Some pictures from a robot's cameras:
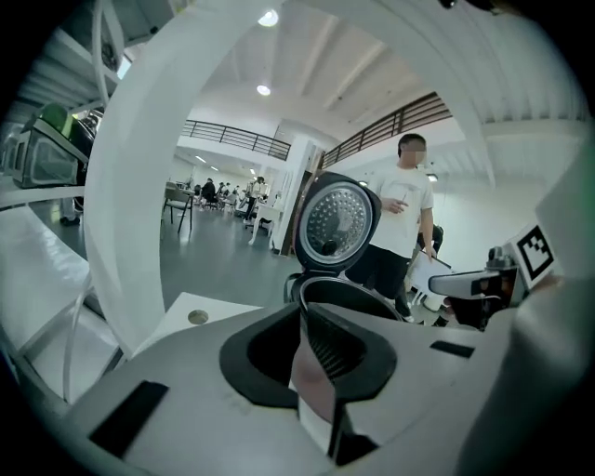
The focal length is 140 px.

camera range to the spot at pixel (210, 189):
4.51m
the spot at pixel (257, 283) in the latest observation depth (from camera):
1.55m
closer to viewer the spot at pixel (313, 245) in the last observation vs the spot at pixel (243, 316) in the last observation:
the spot at pixel (243, 316) in the last observation
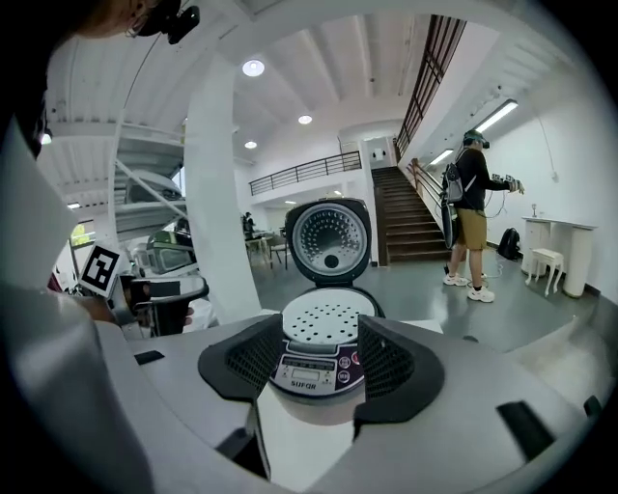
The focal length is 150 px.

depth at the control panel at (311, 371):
0.17m
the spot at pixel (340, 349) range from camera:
0.20m
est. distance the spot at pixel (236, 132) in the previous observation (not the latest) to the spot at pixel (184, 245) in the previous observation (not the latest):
5.17m
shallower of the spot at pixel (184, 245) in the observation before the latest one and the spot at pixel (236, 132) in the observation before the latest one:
the spot at pixel (184, 245) in the observation before the latest one
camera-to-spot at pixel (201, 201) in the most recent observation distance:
0.65m
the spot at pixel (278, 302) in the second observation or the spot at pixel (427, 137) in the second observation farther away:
the spot at pixel (427, 137) in the second observation
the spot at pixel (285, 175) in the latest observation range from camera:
6.09m
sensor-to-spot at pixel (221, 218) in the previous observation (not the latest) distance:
3.64m
